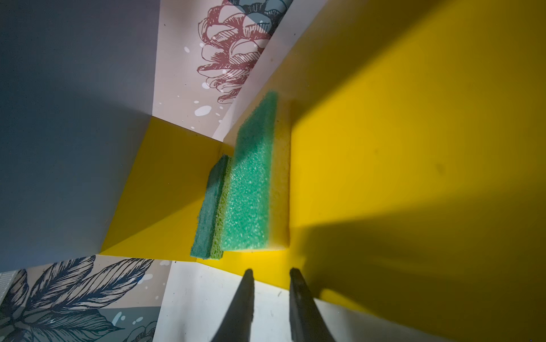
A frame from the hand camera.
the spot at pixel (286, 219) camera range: 12.3 centimetres
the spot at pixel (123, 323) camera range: 53.4 centimetres
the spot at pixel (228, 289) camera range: 20.0 centimetres
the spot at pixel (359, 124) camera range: 9.5 centimetres
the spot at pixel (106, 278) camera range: 54.4 centimetres
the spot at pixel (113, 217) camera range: 25.8 centimetres
